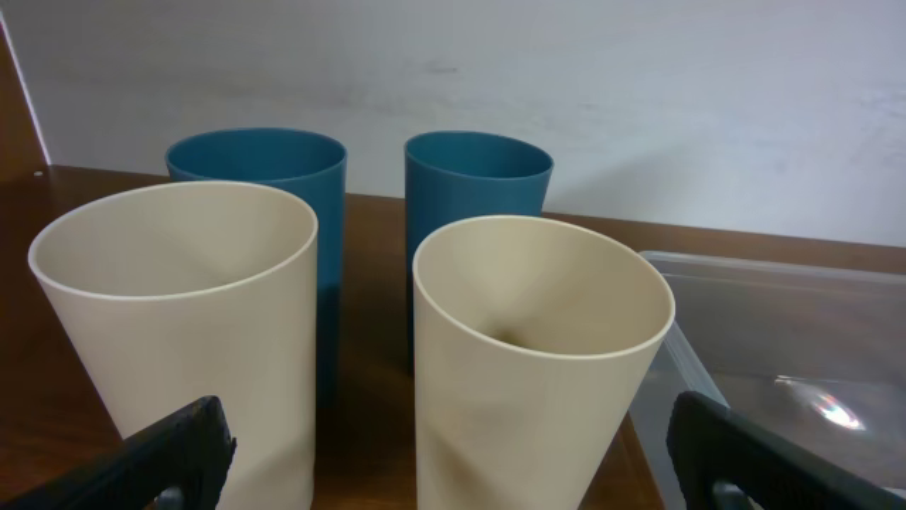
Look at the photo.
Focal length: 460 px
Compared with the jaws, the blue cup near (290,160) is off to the left.
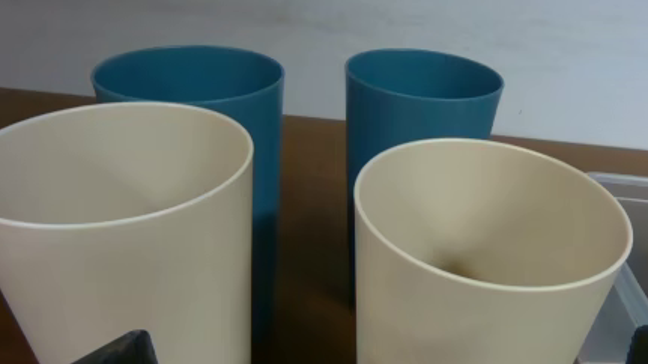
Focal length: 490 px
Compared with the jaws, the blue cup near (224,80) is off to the left.
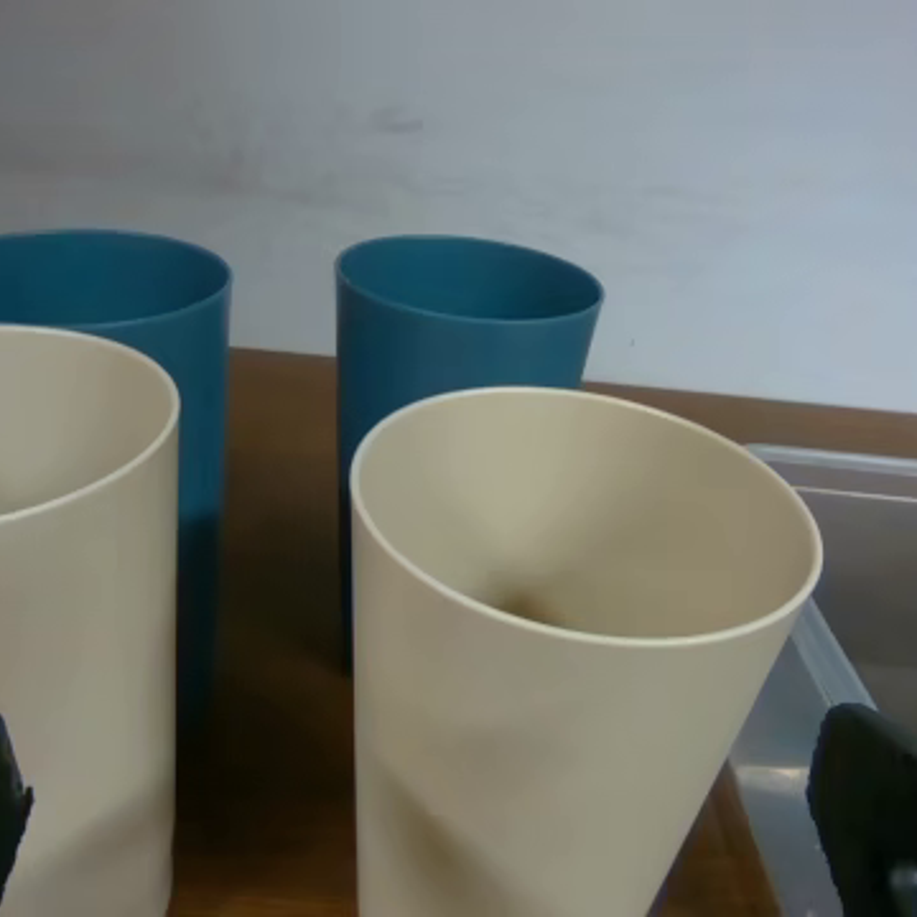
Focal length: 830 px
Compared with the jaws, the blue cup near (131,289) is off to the left.
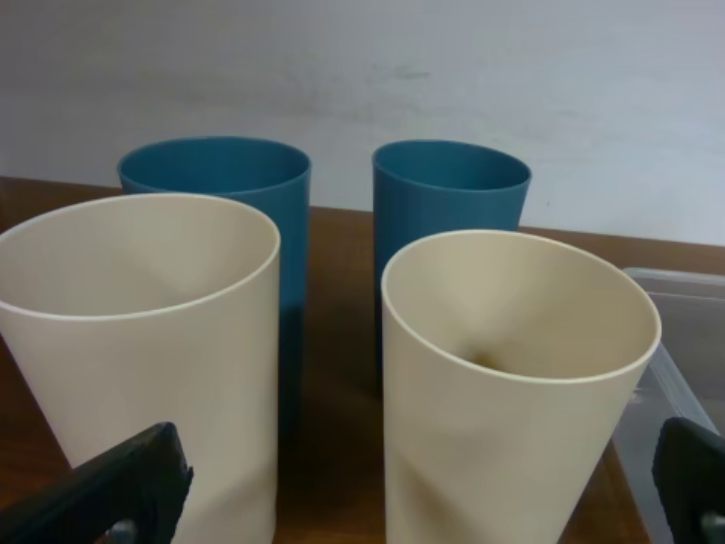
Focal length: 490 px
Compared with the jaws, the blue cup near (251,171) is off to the left.
